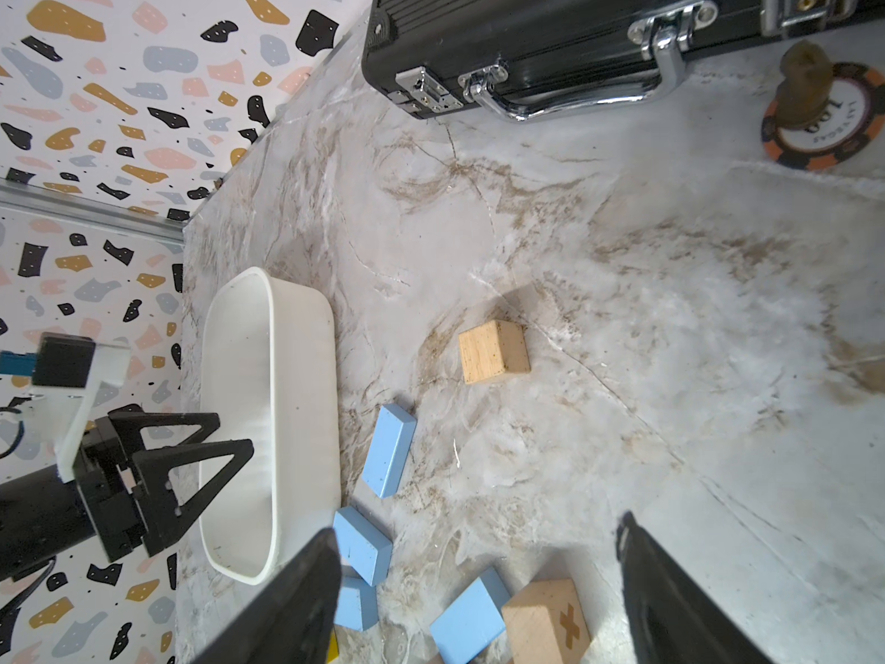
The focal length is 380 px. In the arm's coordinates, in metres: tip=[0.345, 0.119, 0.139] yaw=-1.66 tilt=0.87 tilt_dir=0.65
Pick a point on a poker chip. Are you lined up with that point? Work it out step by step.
Poker chip: pixel (816, 147)
Spot straight below the gripper: (637, 468)
Gap right in the picture ~ 0.080 m
Gap up in the picture ~ 0.130 m
Picture right, in the arm's axes = (cos(yaw), sin(yaw)) = (cos(-1.66), sin(-1.66)) = (-0.089, -0.996)
Picture up, in the arm's axes = (-sin(yaw), cos(yaw)) = (0.996, -0.089)
Move = gap right * picture right + gap up * picture up = 0.080 * (-0.089, -0.996) + 0.130 * (0.996, -0.089) = (0.122, -0.091) m
New position = tip + move = (0.345, 0.119) + (0.122, -0.091) = (0.467, 0.028) m
Length of the move = sqrt(0.122**2 + (-0.091)**2) = 0.152 m
Lined up (within 0.02 m)? 0.152 >= 0.02, so no
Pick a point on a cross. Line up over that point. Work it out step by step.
Cross: pixel (569, 625)
Spot straight below the gripper: (637, 468)
Gap right in the picture ~ -0.033 m
Gap up in the picture ~ -0.073 m
Picture right, in the arm's axes = (cos(yaw), sin(yaw)) = (cos(-1.66), sin(-1.66)) = (-0.089, -0.996)
Picture up, in the arm's axes = (-sin(yaw), cos(yaw)) = (0.996, -0.089)
Move = gap right * picture right + gap up * picture up = -0.033 * (-0.089, -0.996) + (-0.073) * (0.996, -0.089) = (-0.070, 0.039) m
New position = tip + move = (0.345, 0.119) + (-0.070, 0.039) = (0.275, 0.158) m
Length of the move = sqrt((-0.070)**2 + 0.039**2) = 0.080 m
Lined up before moving (within 0.02 m)? 0.080 >= 0.02, so no
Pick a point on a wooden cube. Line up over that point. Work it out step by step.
Wooden cube: pixel (491, 345)
Spot straight below the gripper: (637, 468)
Gap right in the picture ~ -0.068 m
Gap up in the picture ~ 0.060 m
Picture right, in the arm's axes = (cos(yaw), sin(yaw)) = (cos(-1.66), sin(-1.66)) = (-0.089, -0.996)
Picture up, in the arm's axes = (-sin(yaw), cos(yaw)) = (0.996, -0.089)
Move = gap right * picture right + gap up * picture up = -0.068 * (-0.089, -0.996) + 0.060 * (0.996, -0.089) = (0.066, 0.062) m
New position = tip + move = (0.345, 0.119) + (0.066, 0.062) = (0.411, 0.181) m
Length of the move = sqrt(0.066**2 + 0.062**2) = 0.091 m
Lined up before moving (within 0.02 m)? 0.091 >= 0.02, so no
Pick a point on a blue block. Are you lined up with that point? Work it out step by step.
Blue block: pixel (469, 625)
Spot straight below the gripper: (637, 468)
Gap right in the picture ~ -0.100 m
Gap up in the picture ~ -0.096 m
Picture right, in the arm's axes = (cos(yaw), sin(yaw)) = (cos(-1.66), sin(-1.66)) = (-0.089, -0.996)
Picture up, in the arm's axes = (-sin(yaw), cos(yaw)) = (0.996, -0.089)
Move = gap right * picture right + gap up * picture up = -0.100 * (-0.089, -0.996) + (-0.096) * (0.996, -0.089) = (-0.087, 0.108) m
New position = tip + move = (0.345, 0.119) + (-0.087, 0.108) = (0.258, 0.227) m
Length of the move = sqrt((-0.087)**2 + 0.108**2) = 0.139 m
Lined up (within 0.02 m)? 0.139 >= 0.02, so no
